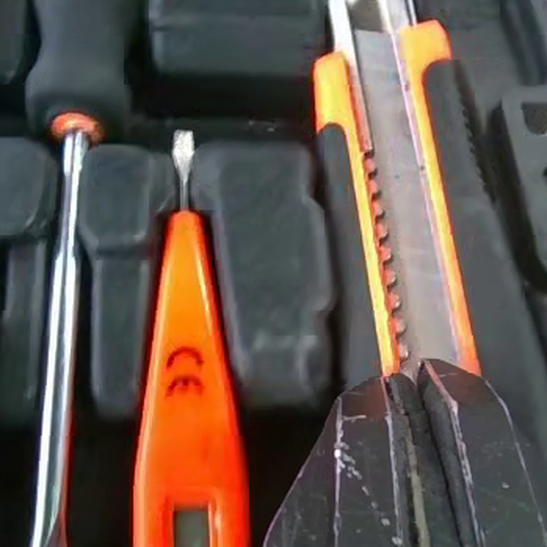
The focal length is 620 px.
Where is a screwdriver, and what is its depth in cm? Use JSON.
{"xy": [190, 481], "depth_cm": 9.5}
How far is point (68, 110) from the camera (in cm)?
11.4
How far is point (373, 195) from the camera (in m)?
0.115
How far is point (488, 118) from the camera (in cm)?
12.5
